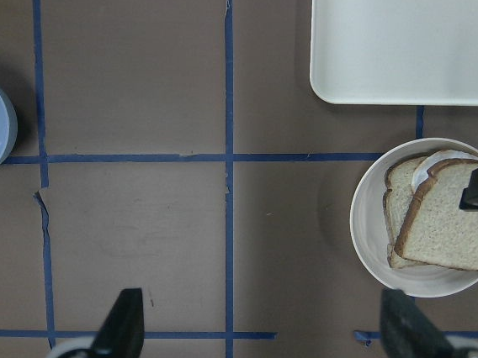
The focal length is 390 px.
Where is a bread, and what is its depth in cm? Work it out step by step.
Position in the image: (440, 234)
Edges: (439, 264), (461, 159)
Apparent span = √((461 − 439)² + (264 − 159)²) = 107 px
Physical span ≈ 13.3 cm
Distance from the camera = focal length × physical span / apparent span = 390 × 13.3 / 107 = 48.5 cm
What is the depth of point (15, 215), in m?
0.51
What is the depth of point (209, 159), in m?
0.50
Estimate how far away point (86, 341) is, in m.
0.52
